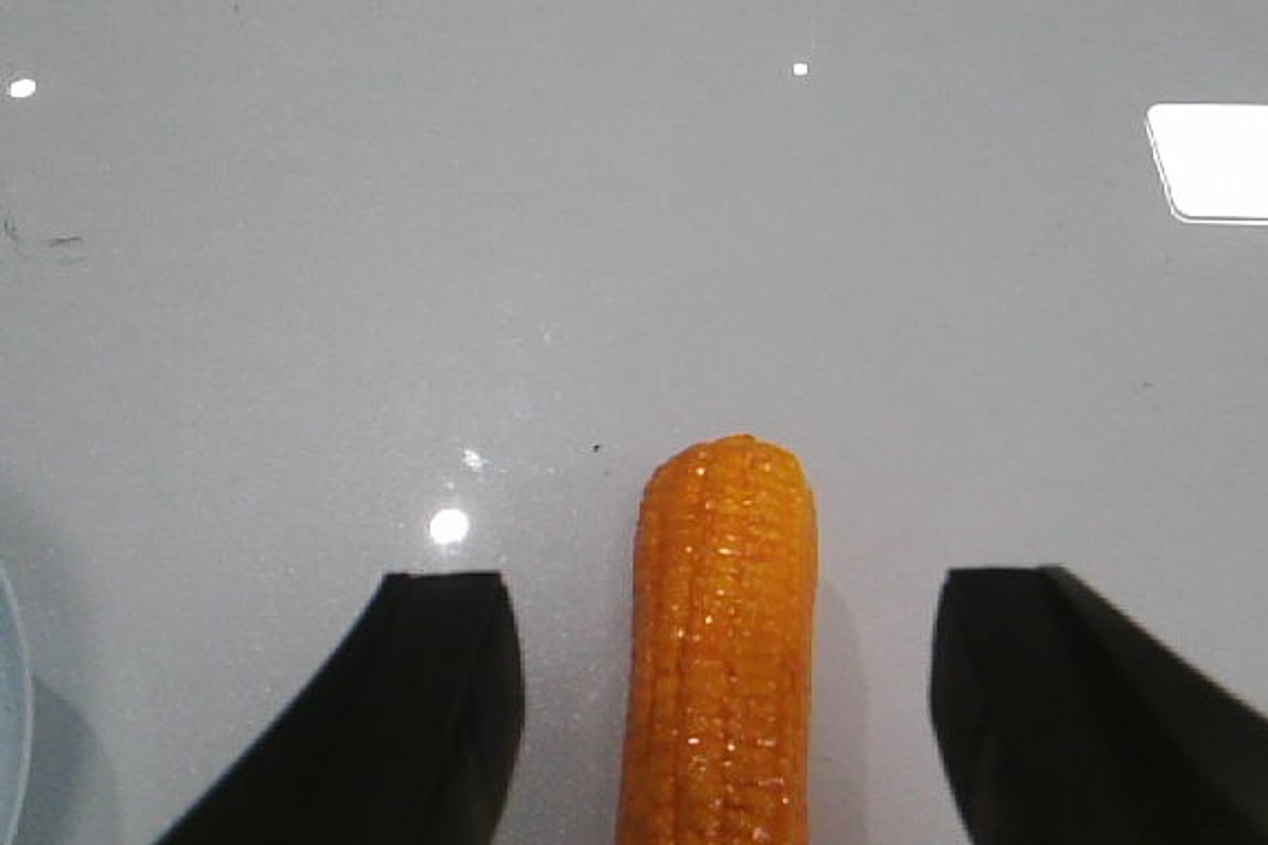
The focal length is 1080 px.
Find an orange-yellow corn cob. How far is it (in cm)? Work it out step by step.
Position in the image: (713, 810)
Edge pixels: (633, 673), (810, 678)
Span in the image = sqrt((810 - 633)^2 + (678 - 673)^2) = 177 px
Real span: about 3.8 cm
Depth = focal length * real span / span in the image = 1080 * 3.8 / 177 = 23.2 cm
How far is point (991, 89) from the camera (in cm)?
41.6
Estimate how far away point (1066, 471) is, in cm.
31.0
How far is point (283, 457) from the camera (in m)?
0.31
